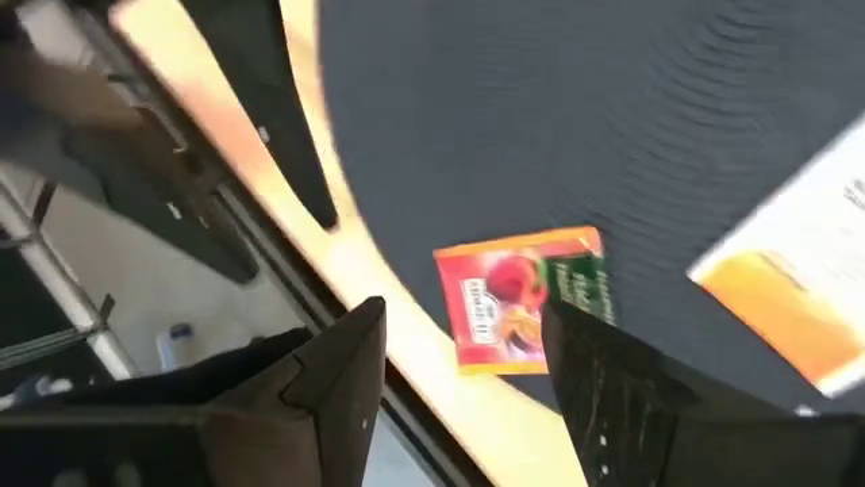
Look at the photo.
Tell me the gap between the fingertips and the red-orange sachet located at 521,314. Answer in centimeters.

10.3 cm

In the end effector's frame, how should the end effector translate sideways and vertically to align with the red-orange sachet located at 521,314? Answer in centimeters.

right 3.1 cm, down 4.9 cm

